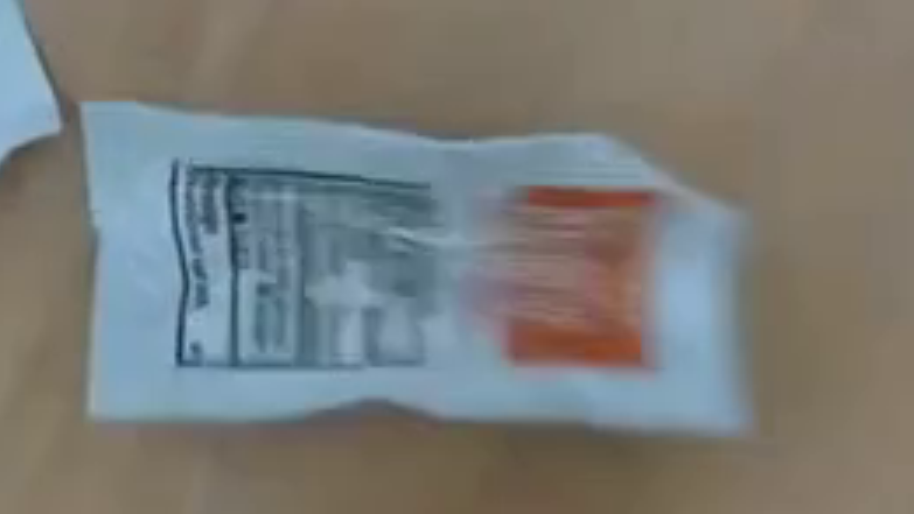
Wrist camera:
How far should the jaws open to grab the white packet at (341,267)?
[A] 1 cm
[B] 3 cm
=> B
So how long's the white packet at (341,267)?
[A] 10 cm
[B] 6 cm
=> B
